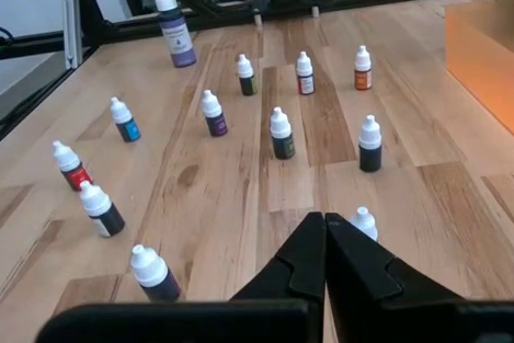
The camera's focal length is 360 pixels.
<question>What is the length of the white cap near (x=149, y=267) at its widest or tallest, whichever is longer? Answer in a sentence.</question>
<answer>My estimate is 1.0 inches.</answer>
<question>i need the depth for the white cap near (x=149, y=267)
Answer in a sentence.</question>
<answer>The white cap near (x=149, y=267) sits about 7.9 inches away.</answer>
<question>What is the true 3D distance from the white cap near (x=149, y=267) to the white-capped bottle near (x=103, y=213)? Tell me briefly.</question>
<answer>About 3.5 inches apart.</answer>
